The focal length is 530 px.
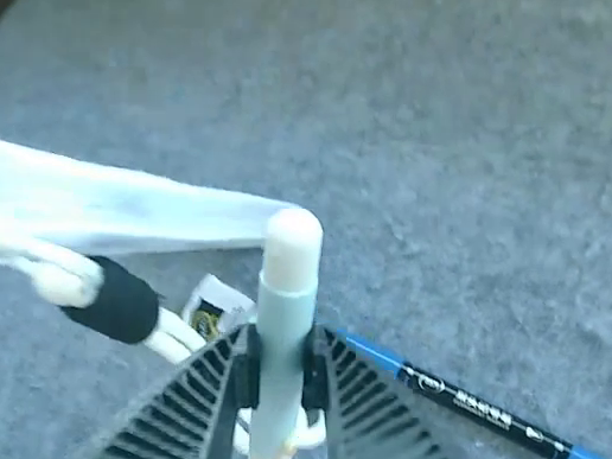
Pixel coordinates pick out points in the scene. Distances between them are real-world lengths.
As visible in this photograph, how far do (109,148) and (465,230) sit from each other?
10.60 inches

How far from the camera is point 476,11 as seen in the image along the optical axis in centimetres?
34.6

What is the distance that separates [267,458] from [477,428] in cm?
12.4

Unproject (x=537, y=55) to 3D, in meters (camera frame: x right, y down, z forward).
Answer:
(0.135, -0.101, 0.312)

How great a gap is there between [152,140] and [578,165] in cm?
27.9

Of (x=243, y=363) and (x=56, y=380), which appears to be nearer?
(x=243, y=363)

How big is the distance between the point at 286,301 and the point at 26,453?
26.2 cm

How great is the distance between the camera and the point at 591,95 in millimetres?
288

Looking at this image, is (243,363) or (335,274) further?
(335,274)

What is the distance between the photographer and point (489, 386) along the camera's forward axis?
23.7 centimetres

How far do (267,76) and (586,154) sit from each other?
216mm

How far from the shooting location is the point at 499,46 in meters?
0.325

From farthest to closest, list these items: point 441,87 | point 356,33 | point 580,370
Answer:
point 356,33 > point 441,87 > point 580,370

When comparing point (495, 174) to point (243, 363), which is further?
point (495, 174)

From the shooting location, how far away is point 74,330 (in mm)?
331

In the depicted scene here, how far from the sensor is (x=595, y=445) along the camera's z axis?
21.3 cm

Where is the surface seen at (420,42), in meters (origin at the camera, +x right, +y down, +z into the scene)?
(0.075, -0.122, 0.350)

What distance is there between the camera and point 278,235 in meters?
0.113

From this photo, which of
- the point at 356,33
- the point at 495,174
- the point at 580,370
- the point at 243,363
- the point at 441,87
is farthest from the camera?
the point at 356,33

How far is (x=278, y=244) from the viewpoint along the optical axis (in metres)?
0.113

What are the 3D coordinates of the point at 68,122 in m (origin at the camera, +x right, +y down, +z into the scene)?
(-0.192, -0.086, 0.439)

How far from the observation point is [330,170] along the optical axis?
1.067 ft

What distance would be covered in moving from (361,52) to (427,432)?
1.030 ft
